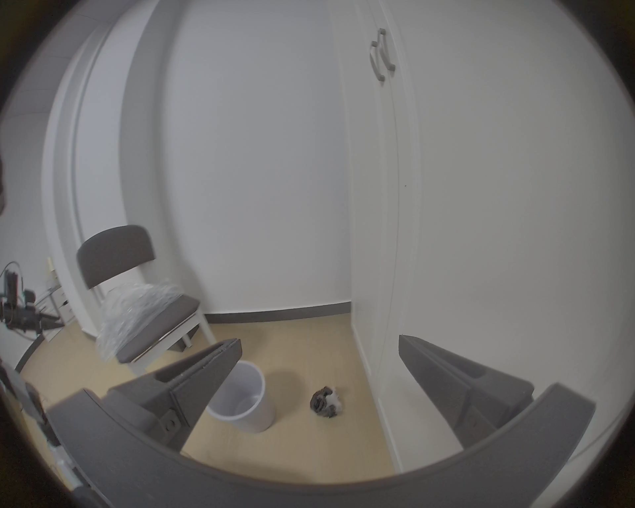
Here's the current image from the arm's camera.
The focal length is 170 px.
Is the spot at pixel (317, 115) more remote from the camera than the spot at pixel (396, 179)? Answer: yep
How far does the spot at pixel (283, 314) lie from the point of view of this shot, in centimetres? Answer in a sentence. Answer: Relative to the camera, the spot at pixel (283, 314) sits at a depth of 107.7 cm.
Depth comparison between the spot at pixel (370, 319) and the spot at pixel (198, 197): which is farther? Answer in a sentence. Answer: When the spot at pixel (370, 319) and the spot at pixel (198, 197) are compared by camera distance, the farther is the spot at pixel (198, 197).
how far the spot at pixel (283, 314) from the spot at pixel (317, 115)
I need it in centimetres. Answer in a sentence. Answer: Taking depth into account, the spot at pixel (283, 314) and the spot at pixel (317, 115) are 116.0 cm apart.
